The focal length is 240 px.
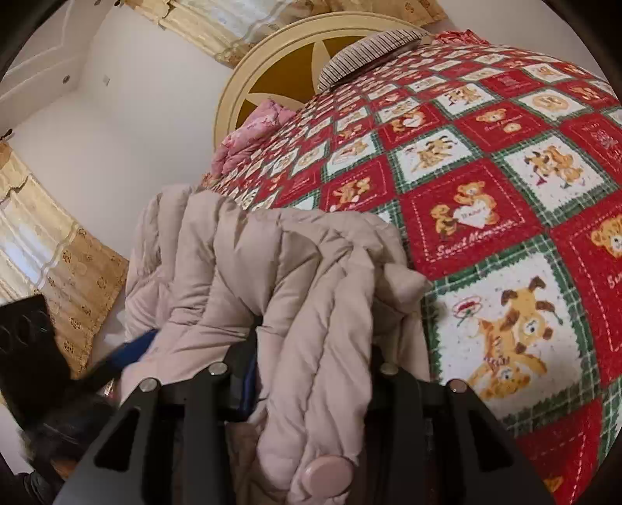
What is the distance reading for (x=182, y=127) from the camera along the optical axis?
55.56 inches

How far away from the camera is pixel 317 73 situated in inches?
41.98

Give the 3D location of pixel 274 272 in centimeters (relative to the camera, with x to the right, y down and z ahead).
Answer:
(-1.4, 0.4, 11.3)

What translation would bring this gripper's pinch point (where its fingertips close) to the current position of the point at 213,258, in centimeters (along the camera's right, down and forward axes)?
(-5.4, -3.9, 0.2)

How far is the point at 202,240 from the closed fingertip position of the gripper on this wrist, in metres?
0.079

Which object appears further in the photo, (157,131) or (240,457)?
(157,131)

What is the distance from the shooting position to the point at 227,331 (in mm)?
125

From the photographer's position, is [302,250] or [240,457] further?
[302,250]

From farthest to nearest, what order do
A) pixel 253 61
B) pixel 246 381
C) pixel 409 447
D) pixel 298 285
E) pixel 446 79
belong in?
1. pixel 253 61
2. pixel 446 79
3. pixel 298 285
4. pixel 246 381
5. pixel 409 447

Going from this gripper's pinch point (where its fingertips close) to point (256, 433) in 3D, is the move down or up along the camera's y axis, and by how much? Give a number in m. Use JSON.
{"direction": "down", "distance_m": 0.022}

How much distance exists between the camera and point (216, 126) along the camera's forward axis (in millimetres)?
1364

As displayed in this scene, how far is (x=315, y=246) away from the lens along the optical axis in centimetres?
11.8

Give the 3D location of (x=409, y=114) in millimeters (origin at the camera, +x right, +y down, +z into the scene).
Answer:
(154, -221, 282)

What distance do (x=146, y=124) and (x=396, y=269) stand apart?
215.2 cm

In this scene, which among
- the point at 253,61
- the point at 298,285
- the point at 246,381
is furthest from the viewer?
the point at 253,61

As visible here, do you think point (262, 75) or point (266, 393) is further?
point (262, 75)

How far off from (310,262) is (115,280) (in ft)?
5.277

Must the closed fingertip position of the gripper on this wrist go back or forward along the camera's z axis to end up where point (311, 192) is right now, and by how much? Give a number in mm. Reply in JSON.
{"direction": "forward", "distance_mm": 184}

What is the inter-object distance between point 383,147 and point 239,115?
4.650 ft

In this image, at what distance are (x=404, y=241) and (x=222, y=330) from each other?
0.427 ft

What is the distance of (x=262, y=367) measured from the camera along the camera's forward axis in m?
0.085

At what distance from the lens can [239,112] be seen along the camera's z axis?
1284 millimetres

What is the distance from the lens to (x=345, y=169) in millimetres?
291

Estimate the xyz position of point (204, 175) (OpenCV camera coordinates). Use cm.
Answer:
(-80.1, -69.7, 169.9)

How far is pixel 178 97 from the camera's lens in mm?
1235

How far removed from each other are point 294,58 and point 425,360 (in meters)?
1.524

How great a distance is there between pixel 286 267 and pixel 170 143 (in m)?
1.992
